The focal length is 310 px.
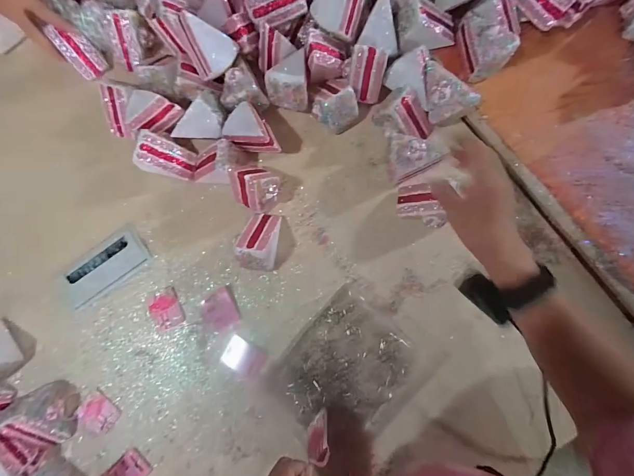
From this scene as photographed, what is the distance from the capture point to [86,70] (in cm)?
57.5

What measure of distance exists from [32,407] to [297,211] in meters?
0.500

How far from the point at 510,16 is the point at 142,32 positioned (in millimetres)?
616

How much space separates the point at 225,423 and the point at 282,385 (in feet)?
0.363

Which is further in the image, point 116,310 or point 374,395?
point 116,310

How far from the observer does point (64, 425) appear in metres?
0.506

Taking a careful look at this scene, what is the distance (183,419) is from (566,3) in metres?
0.866

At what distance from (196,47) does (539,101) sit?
0.542 meters

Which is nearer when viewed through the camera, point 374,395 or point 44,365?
point 374,395

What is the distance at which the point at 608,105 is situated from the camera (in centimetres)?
49.8

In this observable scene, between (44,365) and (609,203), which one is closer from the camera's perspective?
(609,203)

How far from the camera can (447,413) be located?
474mm

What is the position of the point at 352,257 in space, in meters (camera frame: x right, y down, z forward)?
(0.057, 0.031, 0.505)

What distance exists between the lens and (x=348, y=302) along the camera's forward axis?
494mm

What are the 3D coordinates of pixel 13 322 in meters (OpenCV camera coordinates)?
(-0.530, 0.148, 0.548)

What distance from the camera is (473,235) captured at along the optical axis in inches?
13.63

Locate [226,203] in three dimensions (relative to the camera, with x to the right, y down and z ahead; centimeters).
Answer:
(-15.4, -5.9, 53.5)

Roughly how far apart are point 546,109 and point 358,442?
0.593 meters

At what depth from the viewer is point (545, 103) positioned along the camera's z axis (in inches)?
19.47

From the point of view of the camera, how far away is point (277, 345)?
1.652ft

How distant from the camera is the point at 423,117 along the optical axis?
1.624 ft
